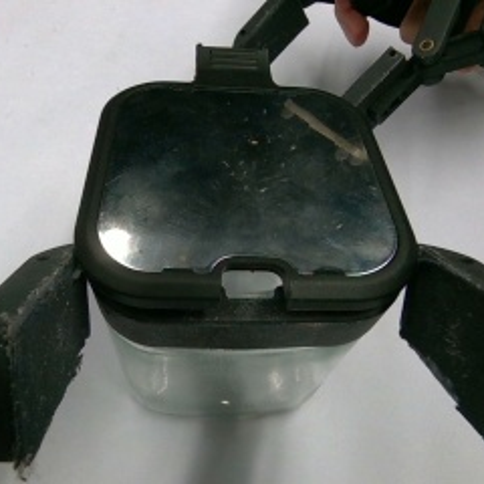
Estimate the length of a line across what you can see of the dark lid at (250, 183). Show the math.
Physical size ≈ 6.3 cm
Edge pixels: (87, 183), (390, 183)
Size in pixels = 390 - 87 = 303 px
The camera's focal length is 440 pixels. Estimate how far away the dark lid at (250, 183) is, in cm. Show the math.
Distance from the camera = focal length × physical size / size in pixels = 440 × 6.3 / 303 = 9.1 cm
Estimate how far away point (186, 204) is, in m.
0.085
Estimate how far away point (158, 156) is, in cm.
9.2
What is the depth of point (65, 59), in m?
0.282
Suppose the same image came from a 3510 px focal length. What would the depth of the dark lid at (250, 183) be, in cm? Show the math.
Distance from the camera = focal length × physical size / size in pixels = 3510 × 6.3 / 303 = 73.0 cm
